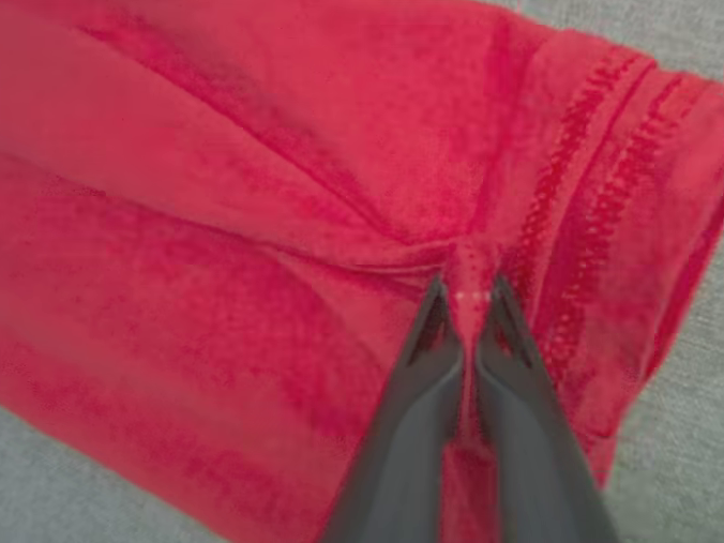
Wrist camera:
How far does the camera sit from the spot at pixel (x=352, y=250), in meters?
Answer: roughly 0.111 m
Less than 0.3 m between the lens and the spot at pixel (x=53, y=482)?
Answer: yep
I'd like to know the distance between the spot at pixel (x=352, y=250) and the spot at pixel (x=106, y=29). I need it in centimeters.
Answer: roughly 8.6 cm
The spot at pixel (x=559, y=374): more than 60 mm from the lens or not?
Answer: yep
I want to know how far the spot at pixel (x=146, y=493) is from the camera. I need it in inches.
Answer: roughly 5.5 in
